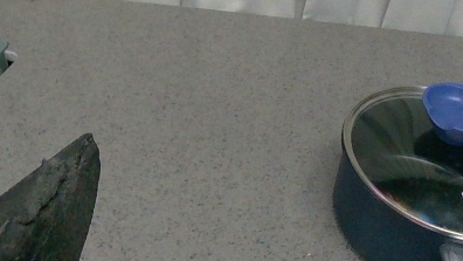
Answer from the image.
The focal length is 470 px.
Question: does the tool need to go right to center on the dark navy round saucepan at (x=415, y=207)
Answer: Yes.

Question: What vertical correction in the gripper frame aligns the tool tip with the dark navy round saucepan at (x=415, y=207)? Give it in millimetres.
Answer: 186 down

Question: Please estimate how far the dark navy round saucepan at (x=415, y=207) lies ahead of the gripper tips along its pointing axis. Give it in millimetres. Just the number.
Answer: 156

